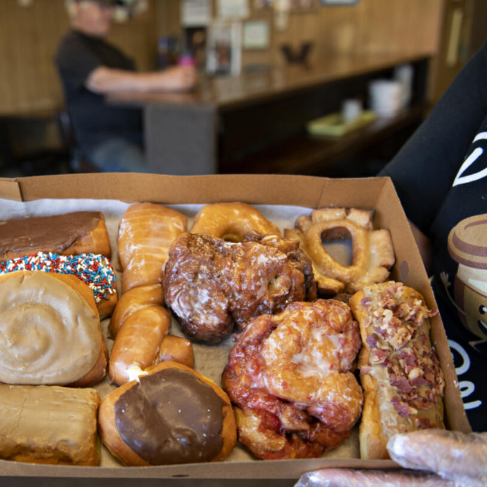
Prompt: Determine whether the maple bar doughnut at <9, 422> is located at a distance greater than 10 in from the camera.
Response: Yes

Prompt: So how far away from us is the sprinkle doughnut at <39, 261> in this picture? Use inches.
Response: In camera coordinates, the sprinkle doughnut at <39, 261> has a depth of 19.8 in.

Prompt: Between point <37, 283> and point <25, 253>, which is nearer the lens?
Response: In the depth comparison of point <25, 253> and point <37, 283>, the closer one is point <37, 283>.

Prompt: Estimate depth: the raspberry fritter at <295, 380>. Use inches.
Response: The camera is separated from the raspberry fritter at <295, 380> by 16.3 in.

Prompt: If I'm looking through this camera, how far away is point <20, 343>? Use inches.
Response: Point <20, 343> has a depth from the camera of 16.9 in.

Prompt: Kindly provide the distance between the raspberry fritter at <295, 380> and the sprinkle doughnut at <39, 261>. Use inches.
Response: Straight-line distance, the raspberry fritter at <295, 380> to the sprinkle doughnut at <39, 261>: 8.7 in.

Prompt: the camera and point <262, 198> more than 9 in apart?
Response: Yes

